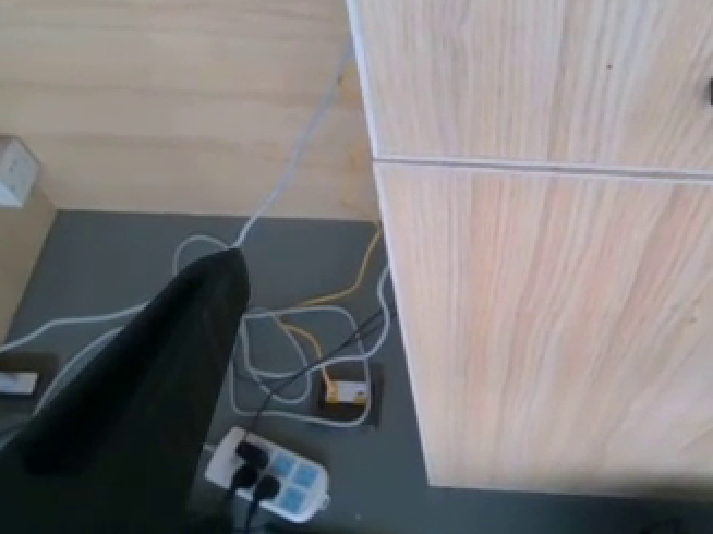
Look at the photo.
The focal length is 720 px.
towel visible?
no
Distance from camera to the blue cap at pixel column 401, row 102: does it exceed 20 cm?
I can't see the blue cap here.
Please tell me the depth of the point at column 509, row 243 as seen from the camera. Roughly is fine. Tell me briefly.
Somewhere near 44 cm.
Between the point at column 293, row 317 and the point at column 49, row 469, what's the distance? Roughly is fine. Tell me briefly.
Looks like 105 cm.
